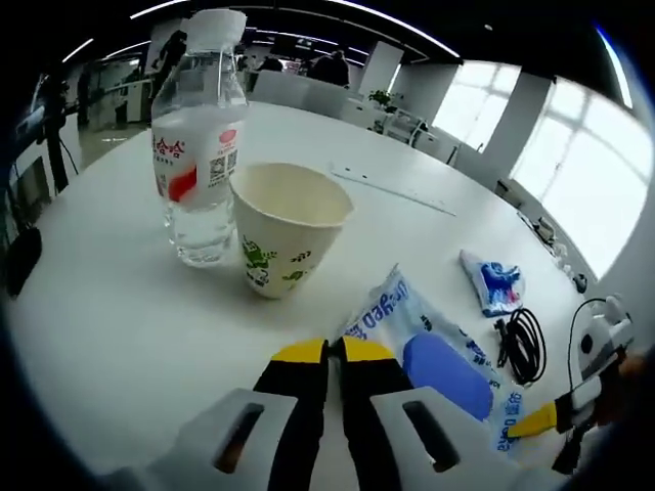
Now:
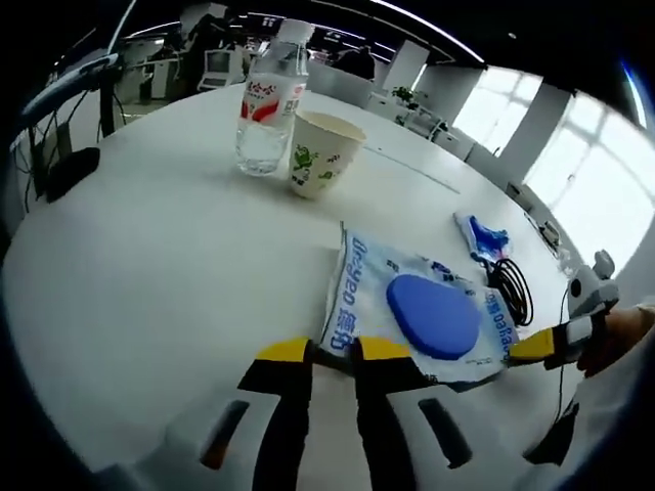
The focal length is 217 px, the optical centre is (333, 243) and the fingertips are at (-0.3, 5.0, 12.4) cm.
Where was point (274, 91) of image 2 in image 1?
[185, 150]
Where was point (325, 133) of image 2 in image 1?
[281, 224]
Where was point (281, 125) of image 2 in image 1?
[215, 198]
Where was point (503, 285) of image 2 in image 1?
[516, 338]
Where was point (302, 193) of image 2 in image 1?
[265, 293]
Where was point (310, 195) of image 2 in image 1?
[277, 295]
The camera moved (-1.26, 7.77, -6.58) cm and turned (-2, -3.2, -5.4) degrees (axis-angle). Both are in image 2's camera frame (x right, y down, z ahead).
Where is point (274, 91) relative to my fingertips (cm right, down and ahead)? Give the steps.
Match in image 1: (185, 150)
Lens distortion: too large to triangulate
Estimated depth ≈ 15.1 cm
Right of the camera ≈ -5.2 cm
Down from the camera ≈ -13.4 cm
From the fingertips = (right, down, depth) - fingertips = (-5.2, -13.4, 15.1) - (-0.3, 5.0, 12.4) = (-4.9, -18.4, 2.7) cm
Between the fingers? no
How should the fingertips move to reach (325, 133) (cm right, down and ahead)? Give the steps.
Match in image 1: (281, 224)
Lens distortion: too large to triangulate
Estimated depth ≈ 16.5 cm
Right of the camera ≈ -0.7 cm
Down from the camera ≈ -9.3 cm
From the fingertips = (right, down, depth) - fingertips = (-0.7, -9.3, 16.5) - (-0.3, 5.0, 12.4) = (-0.4, -14.3, 4.1) cm
Between the fingers? no
